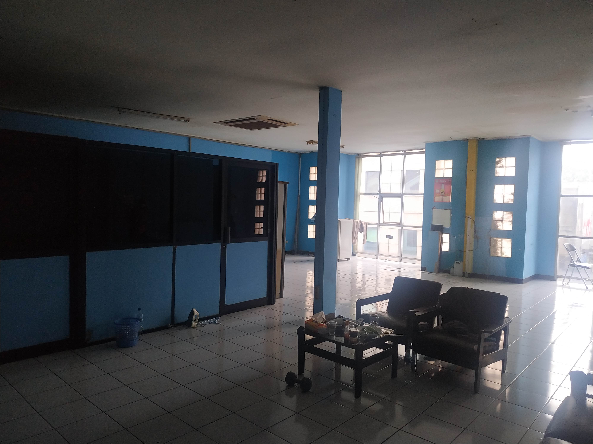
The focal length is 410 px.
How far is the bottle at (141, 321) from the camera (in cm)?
441.3
